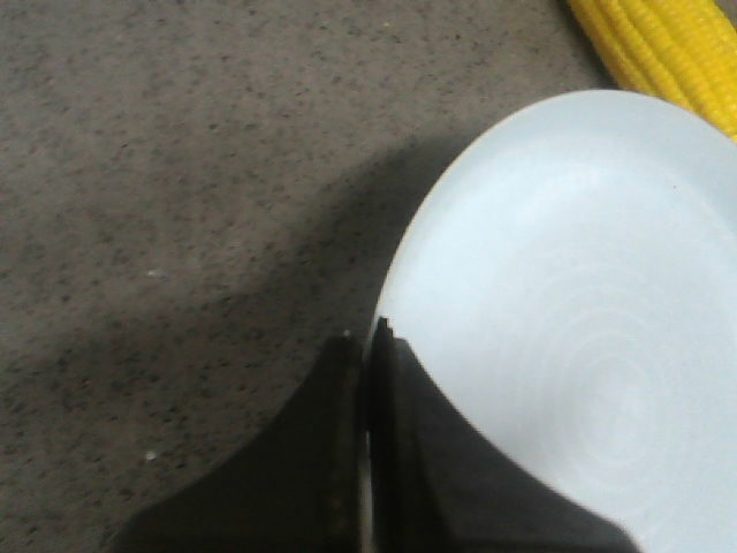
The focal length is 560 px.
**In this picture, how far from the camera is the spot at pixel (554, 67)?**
0.281 meters

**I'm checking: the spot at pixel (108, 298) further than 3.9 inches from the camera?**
yes

